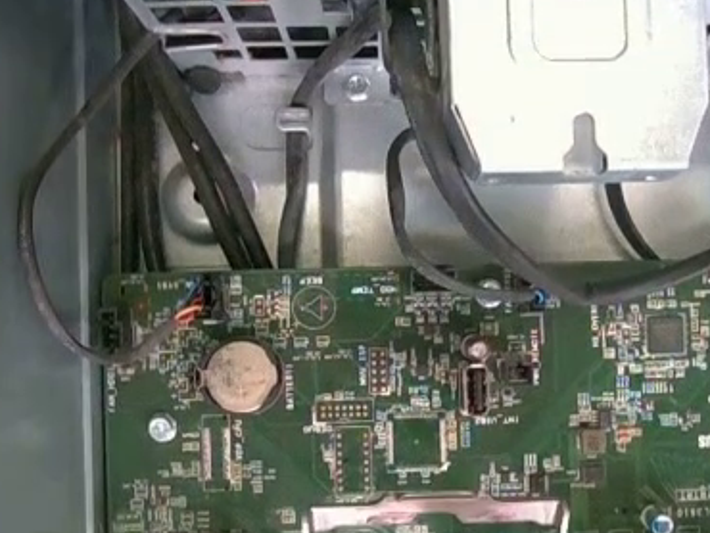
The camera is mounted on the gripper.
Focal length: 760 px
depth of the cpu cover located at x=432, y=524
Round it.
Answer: Approximately 21cm.
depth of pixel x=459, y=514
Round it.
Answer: Approximately 21cm.
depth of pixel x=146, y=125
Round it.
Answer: Approximately 24cm.
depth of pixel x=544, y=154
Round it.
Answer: Approximately 14cm.
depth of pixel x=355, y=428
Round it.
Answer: Approximately 22cm.
